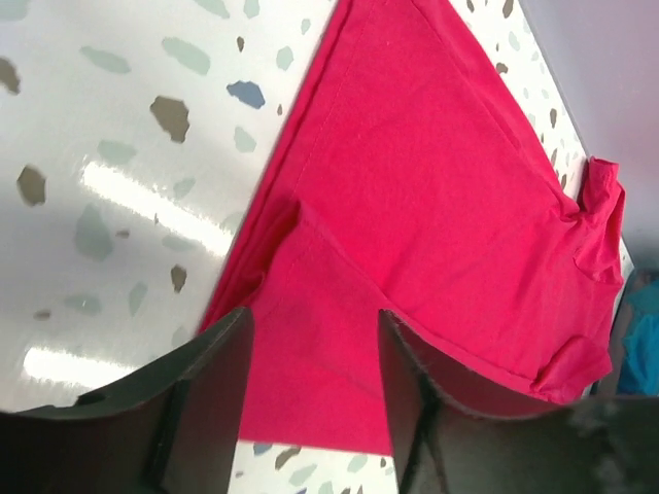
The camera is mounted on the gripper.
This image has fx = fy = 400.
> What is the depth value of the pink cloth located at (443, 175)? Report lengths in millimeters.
The depth is 293 mm.
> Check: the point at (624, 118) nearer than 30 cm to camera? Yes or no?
No.
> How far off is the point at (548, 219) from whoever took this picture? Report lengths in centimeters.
Estimated at 40 cm.
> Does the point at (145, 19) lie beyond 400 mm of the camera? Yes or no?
No.
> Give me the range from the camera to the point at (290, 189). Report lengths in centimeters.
It's 21 cm away.
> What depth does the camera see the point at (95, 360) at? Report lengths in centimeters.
The camera is 17 cm from the point at (95, 360).
